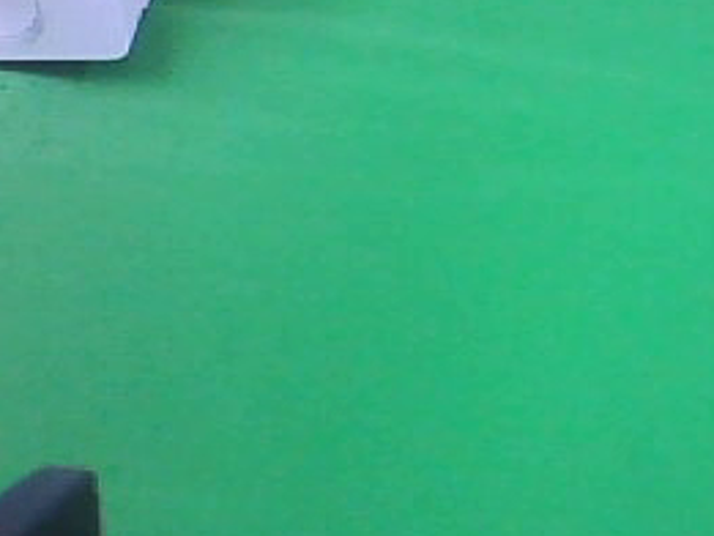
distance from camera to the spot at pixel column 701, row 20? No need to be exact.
About 55 centimeters.
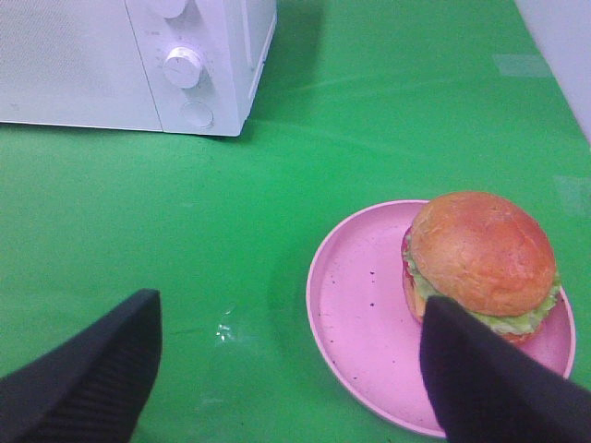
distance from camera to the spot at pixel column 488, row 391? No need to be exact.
About 9 centimeters.
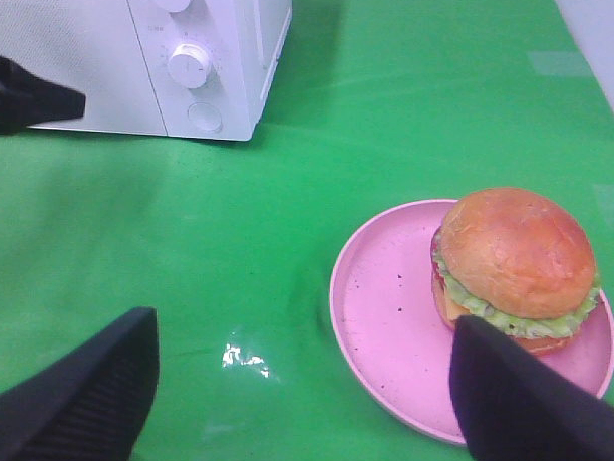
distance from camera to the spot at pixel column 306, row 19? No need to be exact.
About 72 centimeters.
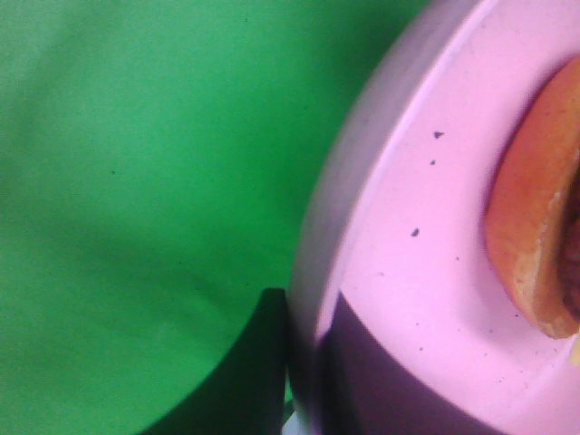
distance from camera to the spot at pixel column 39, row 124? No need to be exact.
About 16 centimeters.
